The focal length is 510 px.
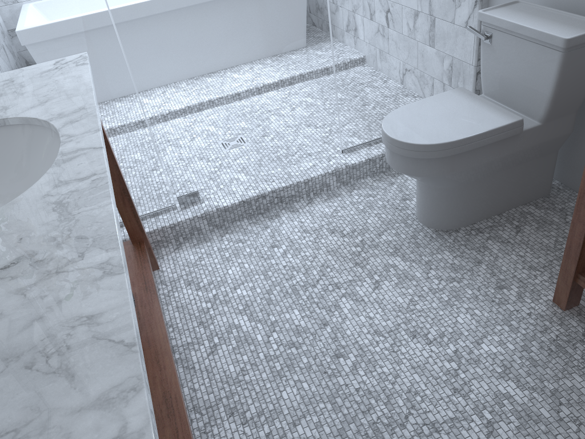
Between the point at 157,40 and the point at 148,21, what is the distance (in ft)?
0.60

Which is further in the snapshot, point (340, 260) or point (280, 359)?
point (340, 260)

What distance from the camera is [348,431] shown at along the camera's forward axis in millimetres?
1434

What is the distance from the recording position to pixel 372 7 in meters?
4.81

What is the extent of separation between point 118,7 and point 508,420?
4.53 metres

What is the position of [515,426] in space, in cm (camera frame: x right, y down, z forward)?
(61, 56, 138)

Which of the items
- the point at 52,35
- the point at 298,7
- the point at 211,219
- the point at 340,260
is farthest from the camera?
the point at 298,7

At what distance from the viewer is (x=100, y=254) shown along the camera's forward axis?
0.80 meters

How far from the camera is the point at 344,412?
1.48 m

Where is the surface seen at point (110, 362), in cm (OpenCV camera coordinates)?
(-22, 17, 62)

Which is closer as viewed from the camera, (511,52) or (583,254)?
(583,254)

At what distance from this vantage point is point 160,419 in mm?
1362

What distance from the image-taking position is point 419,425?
1.42m

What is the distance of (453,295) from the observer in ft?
5.84

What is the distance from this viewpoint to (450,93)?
2019mm

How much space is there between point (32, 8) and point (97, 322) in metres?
5.44

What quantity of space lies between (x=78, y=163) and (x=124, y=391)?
627 millimetres

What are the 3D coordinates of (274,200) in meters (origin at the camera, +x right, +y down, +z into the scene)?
(-0.08, -0.09, 2.32)

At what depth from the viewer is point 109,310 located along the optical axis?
692 millimetres

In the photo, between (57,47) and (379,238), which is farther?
(57,47)

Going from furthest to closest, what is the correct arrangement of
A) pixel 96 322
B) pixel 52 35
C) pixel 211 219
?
pixel 52 35, pixel 211 219, pixel 96 322

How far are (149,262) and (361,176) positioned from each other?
108 centimetres

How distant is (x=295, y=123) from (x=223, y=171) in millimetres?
793
